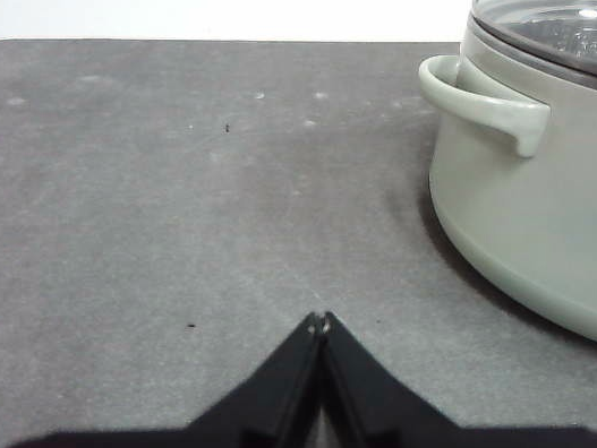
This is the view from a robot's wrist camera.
the surface at (493, 98) or the surface at (273, 79) farther away = the surface at (273, 79)
camera depth of the surface at (306, 327) = 4.7 inches
nearer item, the surface at (255, 265) vs the surface at (214, 189) = the surface at (255, 265)
the surface at (153, 389) z distance from camera = 9.6 inches
viewer distance to the surface at (573, 88) = 8.0 inches
dist the surface at (273, 79) to the surface at (214, 189) = 9.4 inches
direct distance the surface at (493, 98)–the surface at (255, 265) = 6.6 inches
the surface at (573, 88) to the surface at (306, 327) straight line = 6.2 inches
